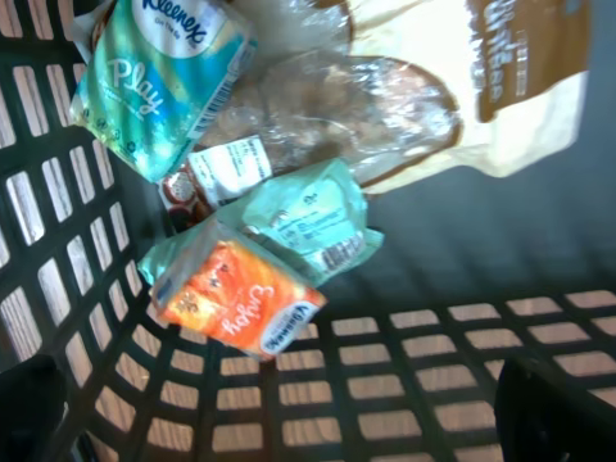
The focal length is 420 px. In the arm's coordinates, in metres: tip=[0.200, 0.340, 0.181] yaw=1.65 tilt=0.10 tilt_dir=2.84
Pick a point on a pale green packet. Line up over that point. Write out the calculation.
Pale green packet: at (302, 212)
Spot straight below the gripper: (249, 211)
Error right in the image ≈ 0.027 m
Error up in the image ≈ 0.000 m
Image right, in the arm's axes = (cos(yaw), sin(yaw)) = (cos(1.65), sin(1.65)) = (-0.079, 0.997)
Image up, in the arm's axes = (-sin(yaw), cos(yaw)) = (-0.997, -0.079)
Move = error right × image right + error up × image up = 0.027 × (-0.079, 0.997) + 0.000 × (-0.997, -0.079) = (-0.002, 0.027) m
Target = tip + move = (0.200, 0.340) + (-0.002, 0.027) = (0.198, 0.367) m
Distance to move = √((-0.002)² + 0.027²) = 0.027 m
Already lined up (within 0.02 m)? 0.027 ≥ 0.02, so no
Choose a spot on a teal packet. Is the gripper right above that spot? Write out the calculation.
Teal packet: at (173, 51)
Spot straight below the gripper: (249, 211)
Error right in the image ≈ -0.029 m
Error up in the image ≈ 0.073 m
Image right, in the arm's axes = (cos(yaw), sin(yaw)) = (cos(1.65), sin(1.65)) = (-0.079, 0.997)
Image up, in the arm's axes = (-sin(yaw), cos(yaw)) = (-0.997, -0.079)
Move = error right × image right + error up × image up = -0.029 × (-0.079, 0.997) + 0.073 × (-0.997, -0.079) = (-0.070, -0.035) m
Target = tip + move = (0.200, 0.340) + (-0.070, -0.035) = (0.130, 0.305) m
Distance to move = √((-0.070)² + (-0.035)²) = 0.078 m
Lined up (within 0.02 m)? 0.078 ≥ 0.02, so no
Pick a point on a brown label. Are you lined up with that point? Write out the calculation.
Brown label: at (530, 40)
Spot straight below the gripper: (249, 211)
Error right in the image ≈ 0.130 m
Error up in the image ≈ 0.081 m
Image right, in the arm's axes = (cos(yaw), sin(yaw)) = (cos(1.65), sin(1.65)) = (-0.079, 0.997)
Image up, in the arm's axes = (-sin(yaw), cos(yaw)) = (-0.997, -0.079)
Move = error right × image right + error up × image up = 0.130 × (-0.079, 0.997) + 0.081 × (-0.997, -0.079) = (-0.091, 0.123) m
Target = tip + move = (0.200, 0.340) + (-0.091, 0.123) = (0.109, 0.463) m
Distance to move = √((-0.091)² + 0.123²) = 0.153 m
Lined up (within 0.02 m)? 0.153 ≥ 0.02, so no
